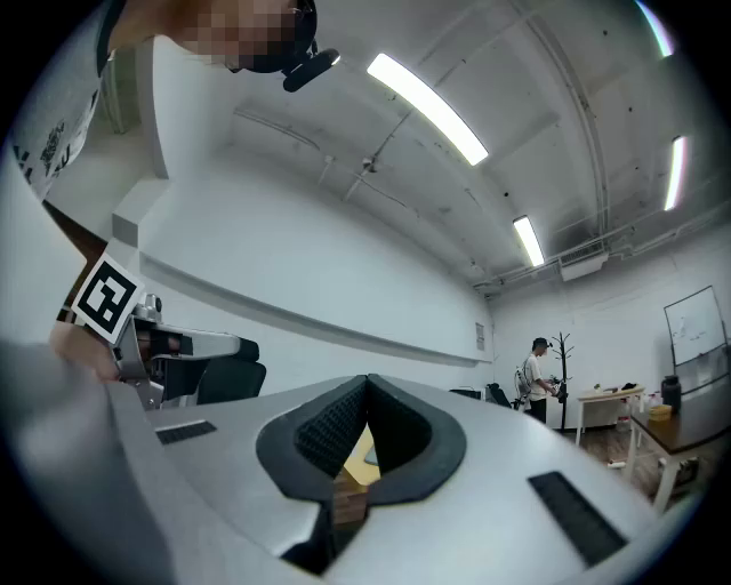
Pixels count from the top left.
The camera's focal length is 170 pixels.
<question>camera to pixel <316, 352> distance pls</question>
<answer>1.57m</answer>
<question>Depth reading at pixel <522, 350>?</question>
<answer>2.84m</answer>
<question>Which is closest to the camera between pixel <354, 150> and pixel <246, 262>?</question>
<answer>pixel <246, 262></answer>
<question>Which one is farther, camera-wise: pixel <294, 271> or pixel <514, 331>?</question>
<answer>pixel <514, 331></answer>
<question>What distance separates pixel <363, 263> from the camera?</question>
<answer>2.01m</answer>
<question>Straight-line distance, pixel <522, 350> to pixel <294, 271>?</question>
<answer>4.43m</answer>
